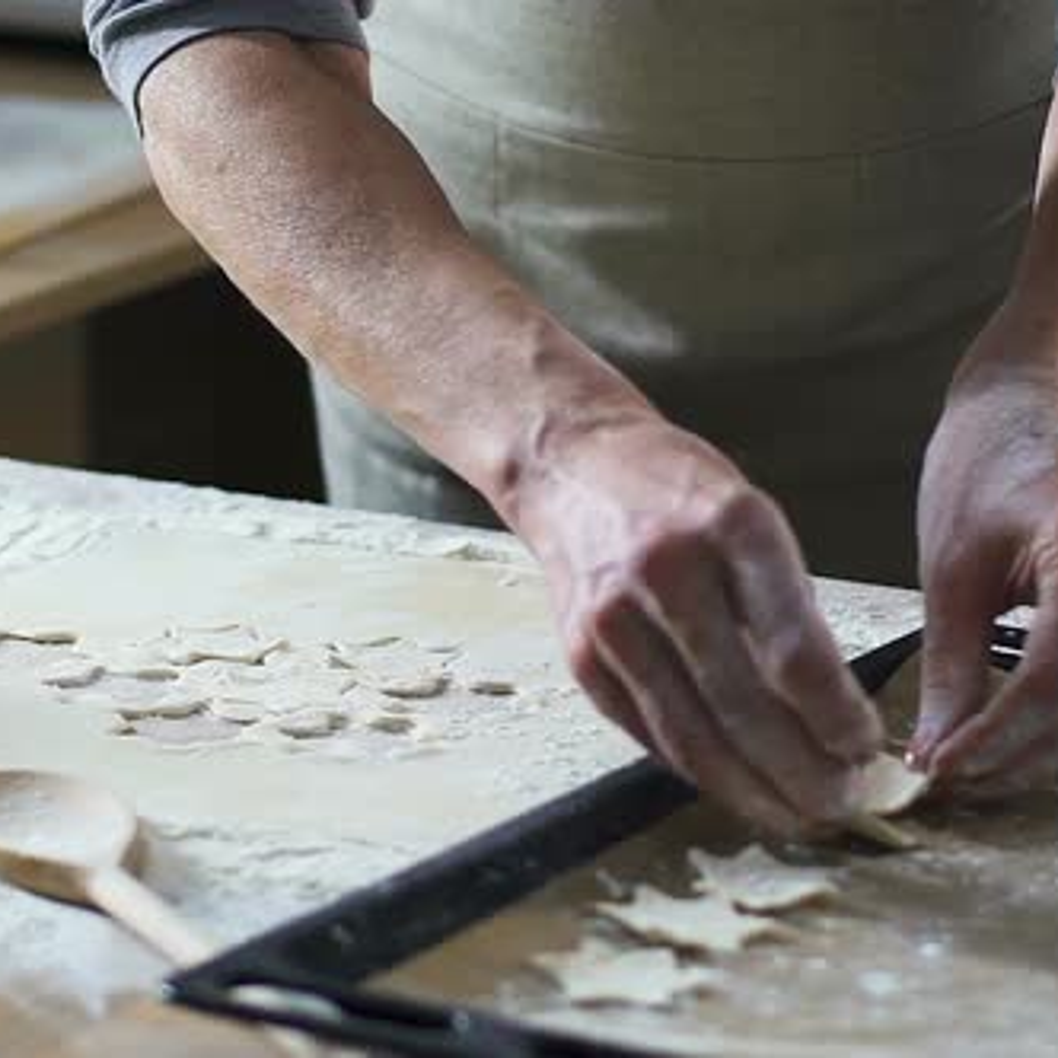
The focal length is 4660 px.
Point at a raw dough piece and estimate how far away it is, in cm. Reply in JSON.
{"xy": [623, 976], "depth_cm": 156.4}
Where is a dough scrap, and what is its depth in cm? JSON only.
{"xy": [689, 922], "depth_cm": 160.1}
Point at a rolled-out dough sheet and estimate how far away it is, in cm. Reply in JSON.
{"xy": [221, 782], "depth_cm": 173.5}
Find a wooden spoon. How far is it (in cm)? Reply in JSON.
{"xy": [62, 849], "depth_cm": 165.2}
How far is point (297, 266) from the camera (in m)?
1.876
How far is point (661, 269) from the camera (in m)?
2.139
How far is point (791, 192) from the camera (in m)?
2.108
